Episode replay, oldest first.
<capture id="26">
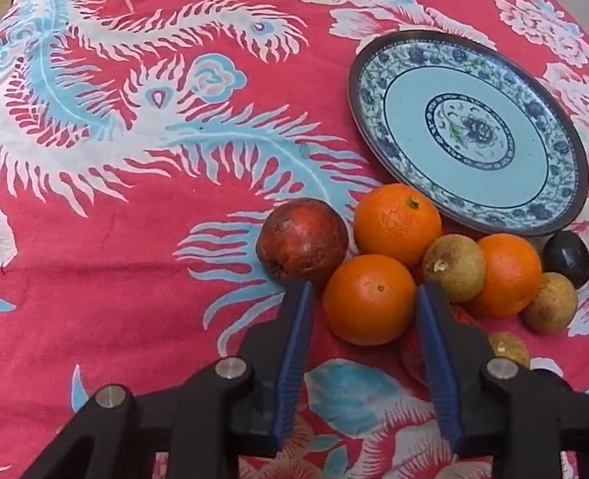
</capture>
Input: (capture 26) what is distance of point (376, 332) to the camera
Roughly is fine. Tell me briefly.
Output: Roughly 5 inches.
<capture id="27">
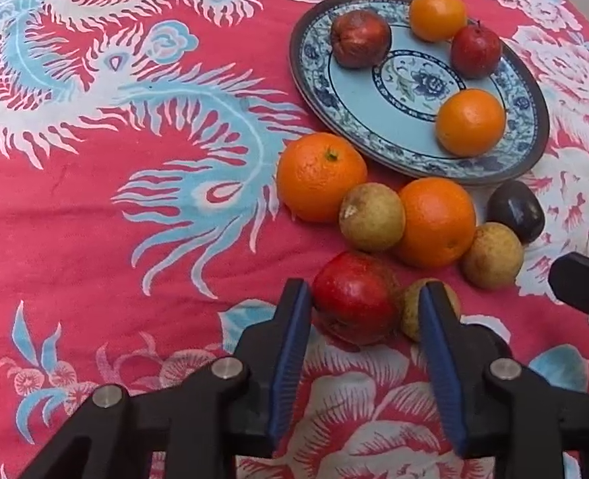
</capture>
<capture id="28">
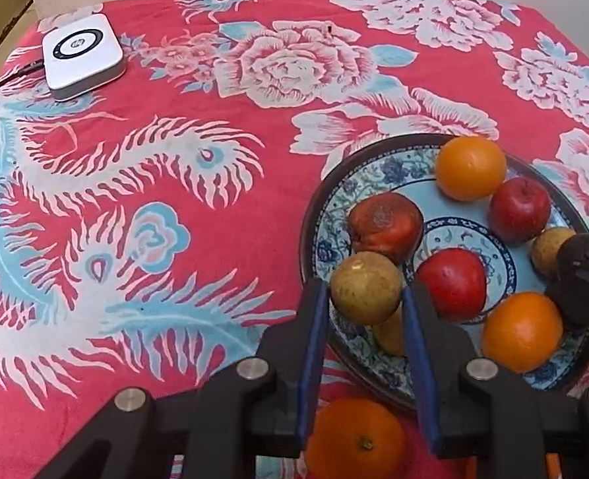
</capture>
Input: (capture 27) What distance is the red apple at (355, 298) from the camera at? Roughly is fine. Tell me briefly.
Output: 5 inches from the camera.
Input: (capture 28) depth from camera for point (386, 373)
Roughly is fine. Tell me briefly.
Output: 6 inches.
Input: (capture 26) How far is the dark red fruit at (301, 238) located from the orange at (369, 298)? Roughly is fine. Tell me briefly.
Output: 1 inch or so.
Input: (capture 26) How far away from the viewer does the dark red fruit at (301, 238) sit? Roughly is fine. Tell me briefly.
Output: About 5 inches from the camera.
